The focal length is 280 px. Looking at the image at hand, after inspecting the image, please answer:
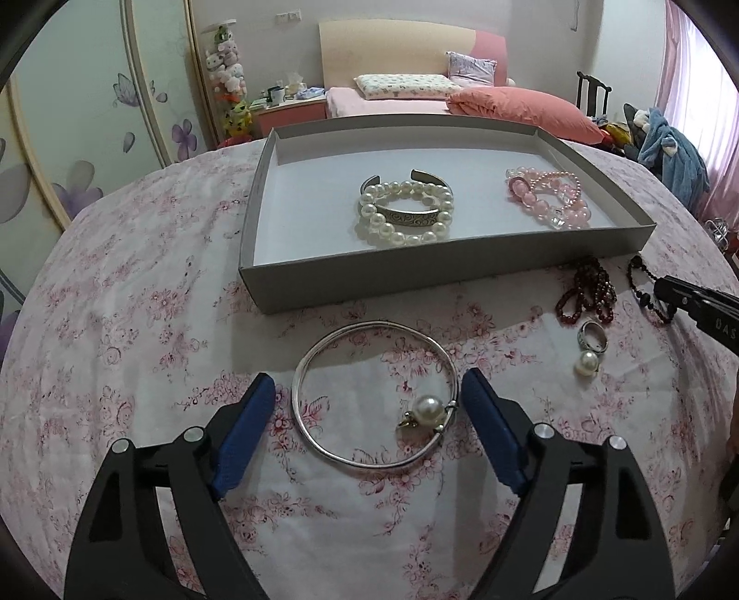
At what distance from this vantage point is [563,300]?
0.466 ft

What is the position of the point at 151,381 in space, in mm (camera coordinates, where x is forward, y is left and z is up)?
(117, 118, -44)

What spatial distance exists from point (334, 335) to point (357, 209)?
102 millimetres

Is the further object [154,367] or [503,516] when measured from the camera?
[154,367]

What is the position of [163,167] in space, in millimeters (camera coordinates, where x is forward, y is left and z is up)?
(1065, 1058, 682)

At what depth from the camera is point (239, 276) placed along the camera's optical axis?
0.530 feet

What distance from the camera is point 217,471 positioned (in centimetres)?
5.9

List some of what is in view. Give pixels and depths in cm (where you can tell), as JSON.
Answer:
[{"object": "silver bangle", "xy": [377, 395]}, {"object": "floral cloth", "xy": [138, 323], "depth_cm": 14.0}, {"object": "grey tray", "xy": [415, 273], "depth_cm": 13.8}]

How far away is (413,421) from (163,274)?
188 mm

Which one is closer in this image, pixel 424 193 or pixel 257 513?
pixel 257 513

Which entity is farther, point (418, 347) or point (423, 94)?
point (423, 94)

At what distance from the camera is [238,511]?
0.274ft

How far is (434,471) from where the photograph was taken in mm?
96

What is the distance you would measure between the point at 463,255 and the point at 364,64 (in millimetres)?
2145

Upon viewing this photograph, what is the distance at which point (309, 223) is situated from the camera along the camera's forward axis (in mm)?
189

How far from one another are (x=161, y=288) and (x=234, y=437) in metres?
0.141

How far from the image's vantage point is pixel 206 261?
171 millimetres

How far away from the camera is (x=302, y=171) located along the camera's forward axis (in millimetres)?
237
